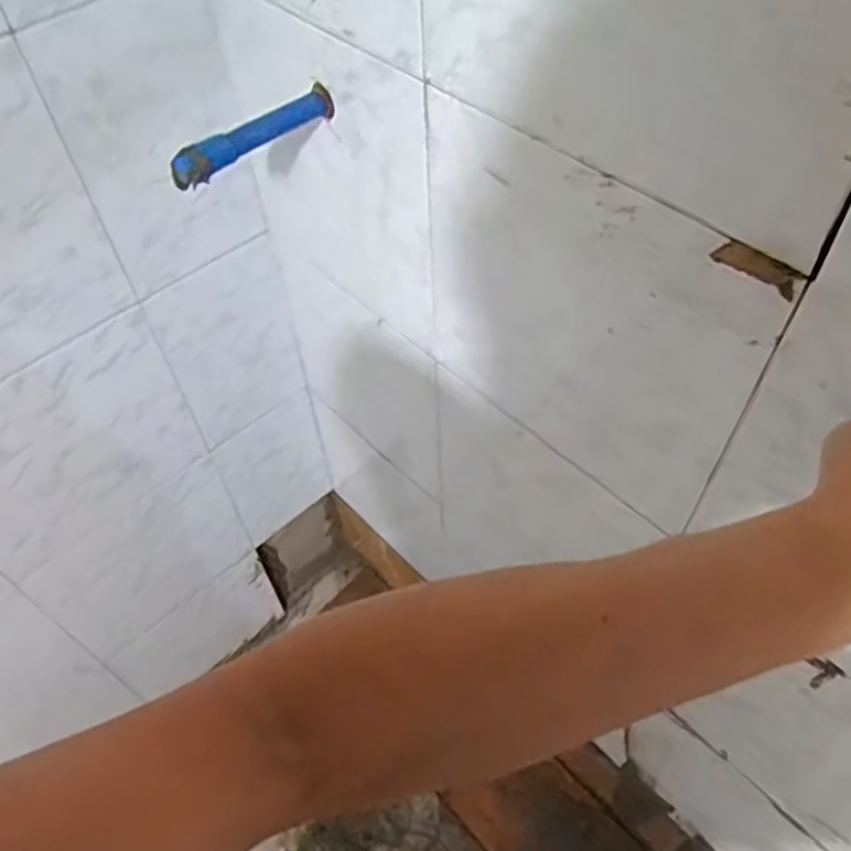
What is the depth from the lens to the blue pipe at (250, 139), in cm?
63.1
